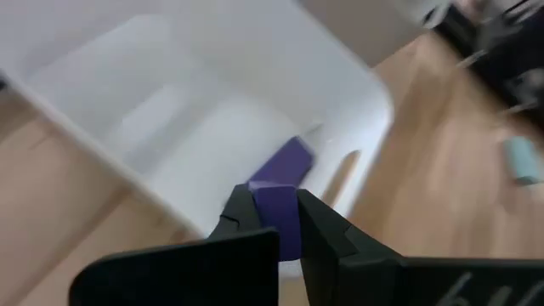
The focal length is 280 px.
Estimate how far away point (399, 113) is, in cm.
30.7
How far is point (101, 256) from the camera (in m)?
0.15
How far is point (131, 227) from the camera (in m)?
0.17
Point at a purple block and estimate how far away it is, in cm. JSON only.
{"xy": [286, 168], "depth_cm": 20.3}
